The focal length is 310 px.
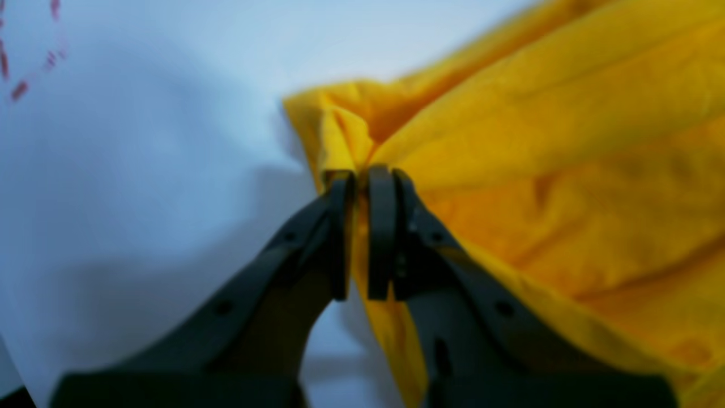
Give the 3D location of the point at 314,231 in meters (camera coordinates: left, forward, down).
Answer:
(0.015, 0.088, 0.007)

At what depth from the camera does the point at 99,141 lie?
18.8cm

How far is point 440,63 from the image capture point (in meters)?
0.13

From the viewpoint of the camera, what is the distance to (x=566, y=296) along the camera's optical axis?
0.14 m

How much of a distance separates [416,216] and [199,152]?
13.5 centimetres

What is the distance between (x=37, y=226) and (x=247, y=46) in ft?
0.69

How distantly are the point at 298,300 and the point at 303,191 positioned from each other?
84mm

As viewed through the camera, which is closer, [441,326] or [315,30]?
[441,326]

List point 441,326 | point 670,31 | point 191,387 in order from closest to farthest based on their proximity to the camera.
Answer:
point 191,387 → point 441,326 → point 670,31

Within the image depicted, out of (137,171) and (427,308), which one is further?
(137,171)

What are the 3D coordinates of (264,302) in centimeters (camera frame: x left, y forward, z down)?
(2.2, 6.4, 2.0)

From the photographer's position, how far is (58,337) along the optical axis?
0.760 feet

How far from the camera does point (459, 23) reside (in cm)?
13.1

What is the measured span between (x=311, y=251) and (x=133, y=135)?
16.6 centimetres

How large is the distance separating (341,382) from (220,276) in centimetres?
9.1

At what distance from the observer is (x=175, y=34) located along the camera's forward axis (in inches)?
6.43

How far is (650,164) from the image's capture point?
0.13 metres

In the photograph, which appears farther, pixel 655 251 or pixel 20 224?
pixel 20 224

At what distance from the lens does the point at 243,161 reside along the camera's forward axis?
0.16 metres

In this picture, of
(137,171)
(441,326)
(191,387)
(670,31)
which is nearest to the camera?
(191,387)

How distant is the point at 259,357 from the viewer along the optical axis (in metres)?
0.06

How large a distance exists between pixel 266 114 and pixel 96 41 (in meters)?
0.12

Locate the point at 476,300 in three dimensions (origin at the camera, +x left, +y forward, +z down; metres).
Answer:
(-0.022, 0.063, 0.019)
